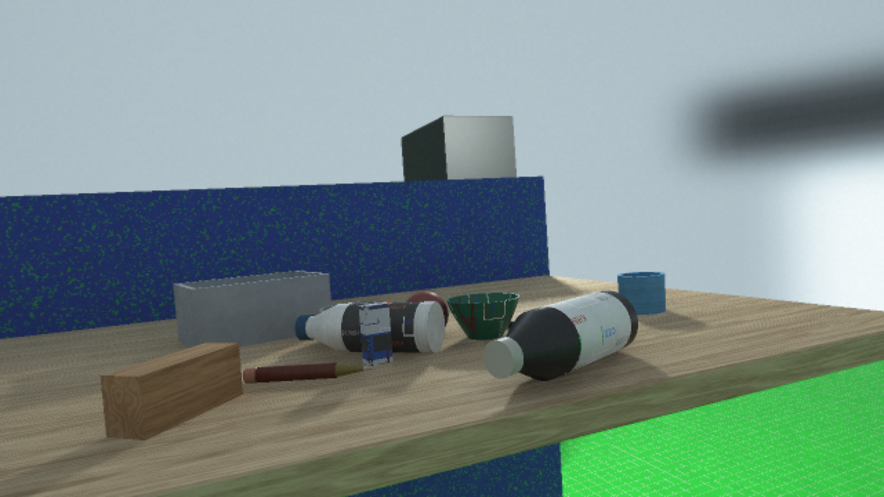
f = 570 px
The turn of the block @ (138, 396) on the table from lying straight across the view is 71 degrees.
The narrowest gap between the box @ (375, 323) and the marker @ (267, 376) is 3 cm.
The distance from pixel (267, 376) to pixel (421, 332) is 16 cm.
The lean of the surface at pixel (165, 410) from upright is 0 degrees.
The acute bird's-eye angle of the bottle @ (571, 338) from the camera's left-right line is 46 degrees.
